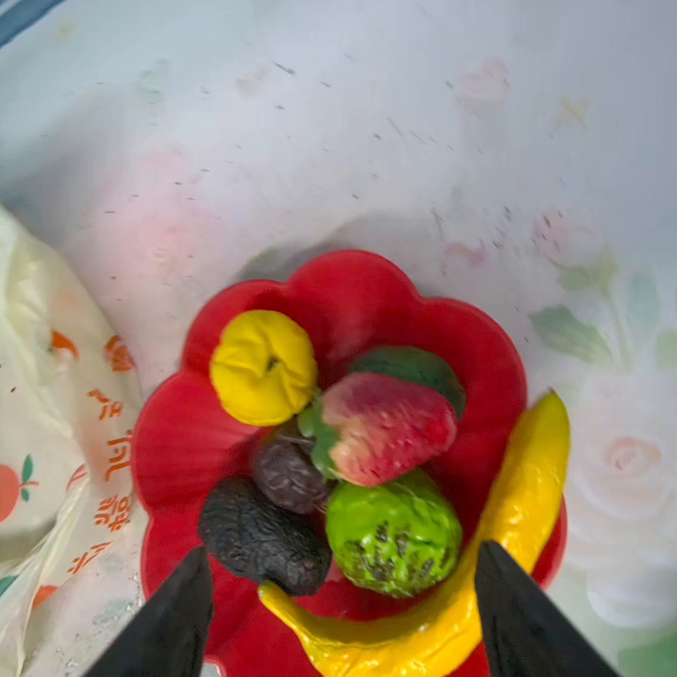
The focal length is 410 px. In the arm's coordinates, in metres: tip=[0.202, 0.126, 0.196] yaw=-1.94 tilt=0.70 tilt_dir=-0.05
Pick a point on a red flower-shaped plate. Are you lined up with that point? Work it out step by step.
Red flower-shaped plate: at (351, 297)
Where the gripper would land if lowered vertically: (396, 483)
Error right in the picture ≈ -0.030 m
Error up in the picture ≈ 0.105 m
Picture right, in the arm's axes = (cos(yaw), sin(yaw)) = (cos(-1.94), sin(-1.94)) = (-0.361, -0.933)
Picture up, in the arm's axes = (-sin(yaw), cos(yaw)) = (0.933, -0.361)
Move = error right × picture right + error up × picture up = -0.030 × (-0.361, -0.933) + 0.105 × (0.933, -0.361) = (0.109, -0.010) m
Target = tip + move = (0.202, 0.126) + (0.109, -0.010) = (0.311, 0.116) m
Distance to move = √(0.109² + (-0.010)²) = 0.109 m
Lined up (within 0.02 m)? 0.109 ≥ 0.02, so no
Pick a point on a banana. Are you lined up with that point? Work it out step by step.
Banana: at (420, 643)
Where the gripper would land if lowered vertically: (396, 483)
Error right in the picture ≈ 0.009 m
Error up in the picture ≈ -0.073 m
Picture right, in the arm's axes = (cos(yaw), sin(yaw)) = (cos(-1.94), sin(-1.94)) = (-0.361, -0.933)
Picture up, in the arm's axes = (-sin(yaw), cos(yaw)) = (0.933, -0.361)
Move = error right × picture right + error up × picture up = 0.009 × (-0.361, -0.933) + (-0.073) × (0.933, -0.361) = (-0.071, 0.018) m
Target = tip + move = (0.202, 0.126) + (-0.071, 0.018) = (0.131, 0.144) m
Distance to move = √((-0.071)² + 0.018²) = 0.073 m
Lined up (within 0.02 m)? 0.073 ≥ 0.02, so no
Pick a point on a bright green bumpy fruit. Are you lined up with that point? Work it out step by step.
Bright green bumpy fruit: at (391, 525)
Where the gripper would land if lowered vertically: (396, 483)
Error right in the picture ≈ -0.002 m
Error up in the picture ≈ -0.018 m
Picture right, in the arm's axes = (cos(yaw), sin(yaw)) = (cos(-1.94), sin(-1.94)) = (-0.361, -0.933)
Picture up, in the arm's axes = (-sin(yaw), cos(yaw)) = (0.933, -0.361)
Move = error right × picture right + error up × picture up = -0.002 × (-0.361, -0.933) + (-0.018) × (0.933, -0.361) = (-0.016, 0.008) m
Target = tip + move = (0.202, 0.126) + (-0.016, 0.008) = (0.186, 0.134) m
Distance to move = √((-0.016)² + 0.008²) = 0.018 m
Lined up (within 0.02 m)? 0.018 < 0.02, so yes
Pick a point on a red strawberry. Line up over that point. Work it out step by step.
Red strawberry: at (379, 423)
Where the gripper would land if lowered vertically: (396, 483)
Error right in the picture ≈ -0.002 m
Error up in the picture ≈ 0.028 m
Picture right, in the arm's axes = (cos(yaw), sin(yaw)) = (cos(-1.94), sin(-1.94)) = (-0.361, -0.933)
Picture up, in the arm's axes = (-sin(yaw), cos(yaw)) = (0.933, -0.361)
Move = error right × picture right + error up × picture up = -0.002 × (-0.361, -0.933) + 0.028 × (0.933, -0.361) = (0.027, -0.008) m
Target = tip + move = (0.202, 0.126) + (0.027, -0.008) = (0.229, 0.118) m
Distance to move = √(0.027² + (-0.008)²) = 0.028 m
Lined up to begin with (within 0.02 m)? 0.028 ≥ 0.02, so no
